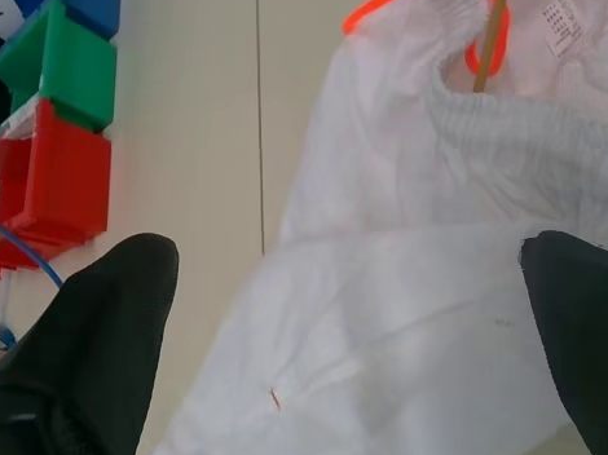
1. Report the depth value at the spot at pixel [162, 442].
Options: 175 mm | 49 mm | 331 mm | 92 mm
331 mm
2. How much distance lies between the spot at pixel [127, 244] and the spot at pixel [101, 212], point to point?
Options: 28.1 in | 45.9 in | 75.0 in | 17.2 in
17.2 in
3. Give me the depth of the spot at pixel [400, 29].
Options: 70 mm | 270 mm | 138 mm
270 mm
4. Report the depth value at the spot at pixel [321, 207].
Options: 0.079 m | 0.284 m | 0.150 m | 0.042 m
0.284 m
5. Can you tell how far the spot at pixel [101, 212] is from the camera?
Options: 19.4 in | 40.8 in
19.4 in
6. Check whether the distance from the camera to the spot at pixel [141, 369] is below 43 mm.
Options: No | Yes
No
